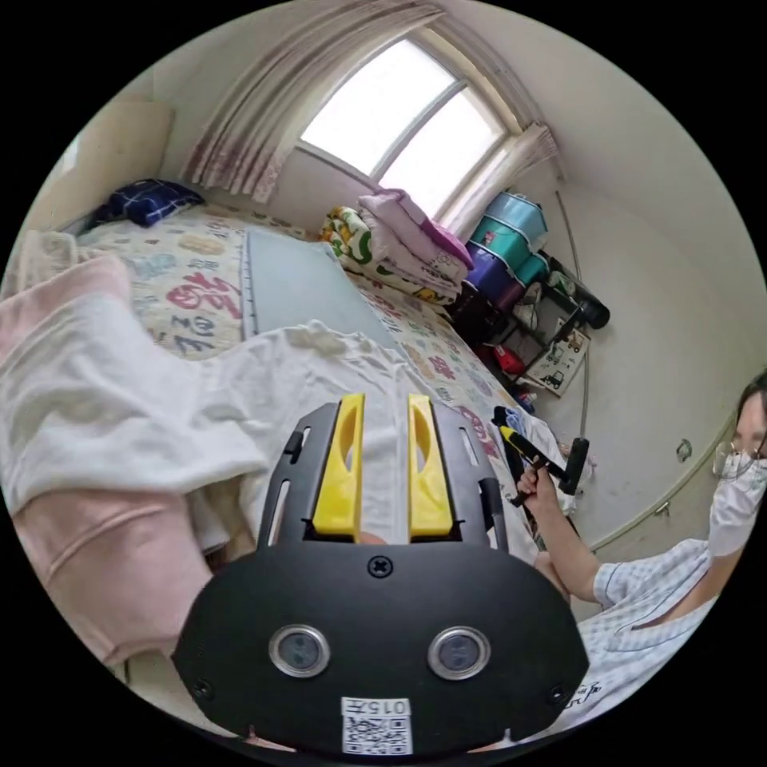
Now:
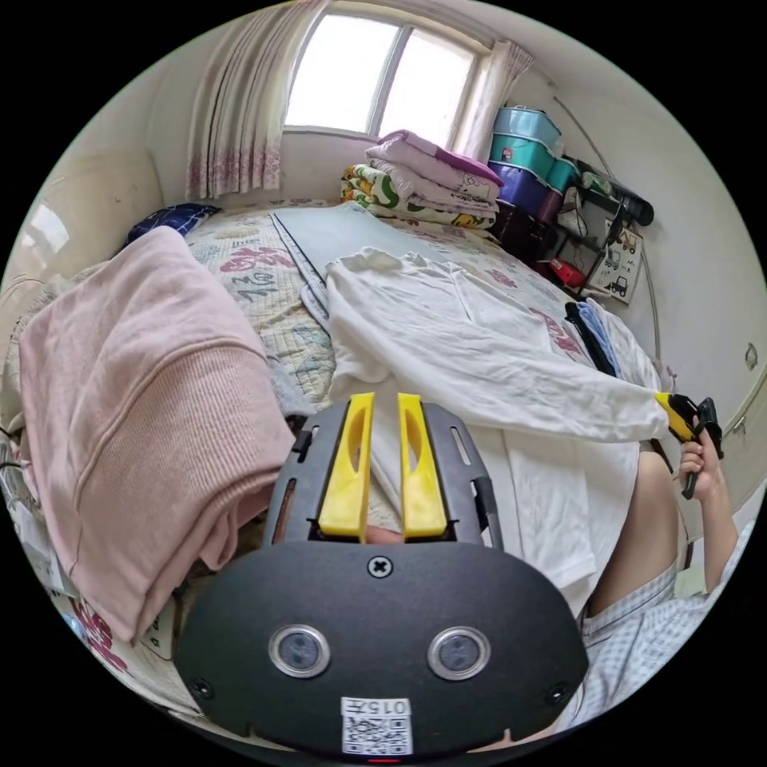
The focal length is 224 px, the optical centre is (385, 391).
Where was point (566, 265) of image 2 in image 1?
[509, 353]
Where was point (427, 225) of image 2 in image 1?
[389, 291]
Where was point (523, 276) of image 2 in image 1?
[464, 365]
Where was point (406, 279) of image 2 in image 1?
[345, 367]
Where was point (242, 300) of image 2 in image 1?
[174, 350]
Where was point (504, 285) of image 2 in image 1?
[442, 376]
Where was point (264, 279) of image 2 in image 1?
[204, 327]
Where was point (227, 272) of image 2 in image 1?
[171, 304]
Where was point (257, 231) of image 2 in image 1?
[222, 251]
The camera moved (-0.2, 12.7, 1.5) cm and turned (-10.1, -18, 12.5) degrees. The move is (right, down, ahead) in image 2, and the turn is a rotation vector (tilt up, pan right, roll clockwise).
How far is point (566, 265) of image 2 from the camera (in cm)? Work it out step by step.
In image 1: (509, 353)
Lens distortion: too large to triangulate
Depth ≈ 151.0 cm
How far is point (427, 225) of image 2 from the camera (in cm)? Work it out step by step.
In image 1: (389, 291)
Lens distortion: too large to triangulate
Depth ≈ 114.2 cm
